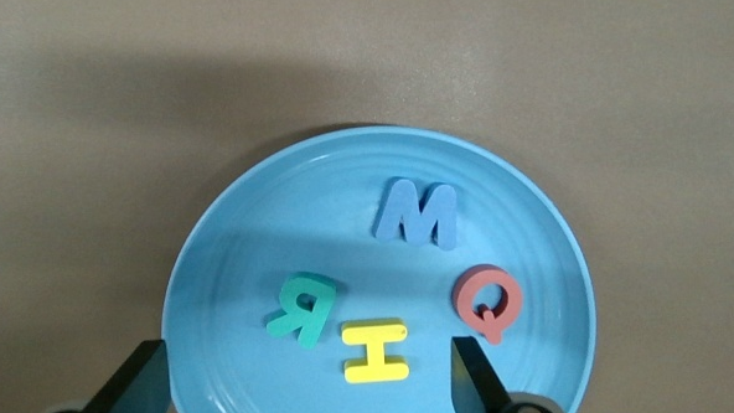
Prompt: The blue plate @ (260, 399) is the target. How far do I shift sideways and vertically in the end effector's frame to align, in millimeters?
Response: Left 29 millimeters / down 64 millimeters

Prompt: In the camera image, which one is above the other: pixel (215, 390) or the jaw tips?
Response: The jaw tips

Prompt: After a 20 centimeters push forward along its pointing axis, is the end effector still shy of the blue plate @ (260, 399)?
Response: No

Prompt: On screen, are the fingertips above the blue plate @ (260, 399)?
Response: Yes

